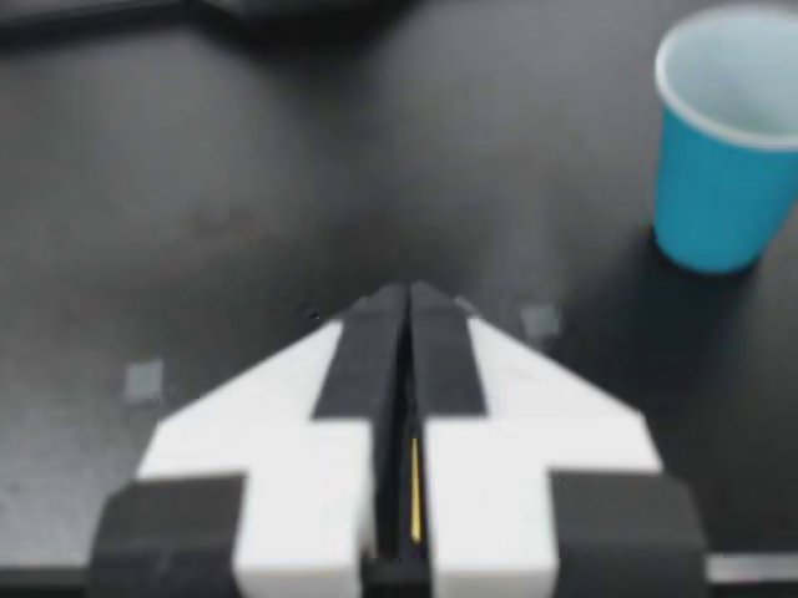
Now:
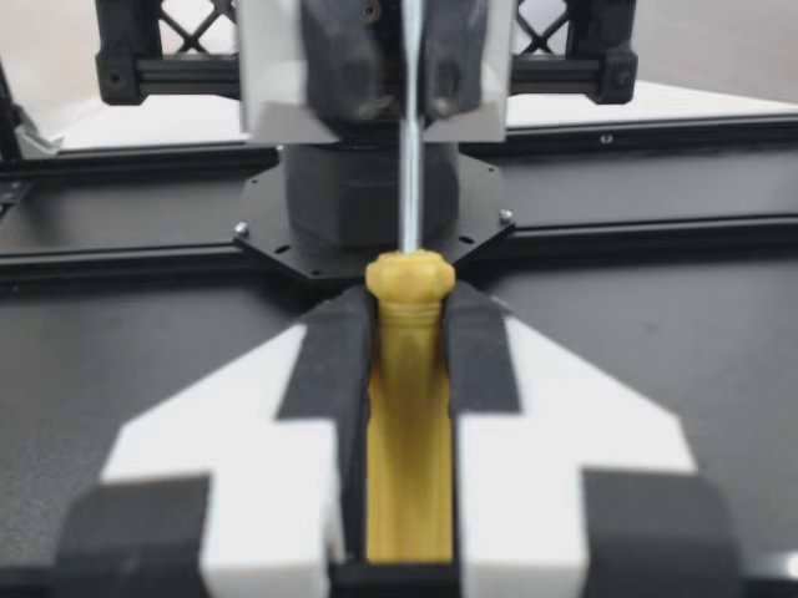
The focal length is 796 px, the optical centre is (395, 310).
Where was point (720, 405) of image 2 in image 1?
[607, 89]
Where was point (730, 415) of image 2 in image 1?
[614, 97]
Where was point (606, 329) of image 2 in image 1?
[515, 31]
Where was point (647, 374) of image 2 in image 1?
[548, 68]
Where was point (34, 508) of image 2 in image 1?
[50, 229]
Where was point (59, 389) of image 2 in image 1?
[44, 132]
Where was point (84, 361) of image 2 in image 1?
[59, 106]
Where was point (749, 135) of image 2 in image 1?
out of view
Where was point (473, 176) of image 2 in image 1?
out of view
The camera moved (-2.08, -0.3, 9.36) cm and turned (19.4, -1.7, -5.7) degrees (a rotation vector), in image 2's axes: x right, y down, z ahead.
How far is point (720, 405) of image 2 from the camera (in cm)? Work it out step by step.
In image 1: (607, 89)
Lens distortion: small
Without the rotation = (607, 89) rotated by (-19.4, 1.7, 5.7) degrees = (633, 386)
Disparity in x = 633 - 720 = -87 px
Pixels from centre = 633 - 395 = 238 px
Depth = (focal length × move right - pixels from centre × move ahead) / disparity = (796 × (-2.08) - 238 × 9.36) / (-87) = (-1655.68 - 2227.68) / (-87) = -3883.36 / (-87) = 44.6 cm
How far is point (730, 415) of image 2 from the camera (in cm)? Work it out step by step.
In image 1: (614, 97)
Lens distortion: small
Without the rotation = (614, 97) rotated by (-19.4, 1.7, 5.7) degrees = (640, 394)
Disparity in x = 640 - 730 = -90 px
Pixels from centre = 640 - 395 = 245 px
Depth = (focal length × move right - pixels from centre × move ahead) / disparity = (796 × (-2.08) - 245 × 9.36) / (-90) = (-1655.68 - 2293.2) / (-90) = -3948.88 / (-90) = 43.9 cm
